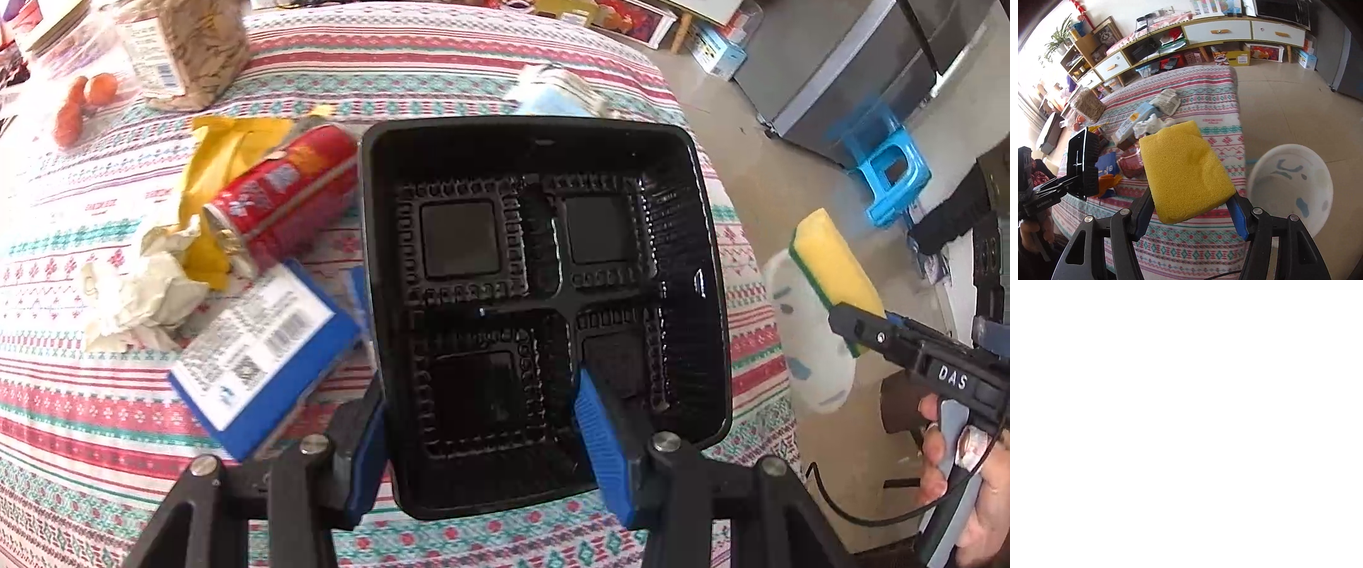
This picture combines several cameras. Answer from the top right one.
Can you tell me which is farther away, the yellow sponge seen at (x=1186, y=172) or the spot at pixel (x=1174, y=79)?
That's the spot at pixel (x=1174, y=79).
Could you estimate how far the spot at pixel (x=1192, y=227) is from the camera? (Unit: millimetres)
176 millimetres, roughly.
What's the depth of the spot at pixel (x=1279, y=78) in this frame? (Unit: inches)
26.2 inches, roughly.
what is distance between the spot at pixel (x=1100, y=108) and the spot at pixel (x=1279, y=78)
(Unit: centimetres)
Just about 104.5 centimetres.
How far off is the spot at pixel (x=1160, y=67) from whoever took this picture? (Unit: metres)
It's 0.905 metres away.
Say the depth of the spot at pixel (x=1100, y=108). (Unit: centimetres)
Roughly 38.9 centimetres from the viewpoint.
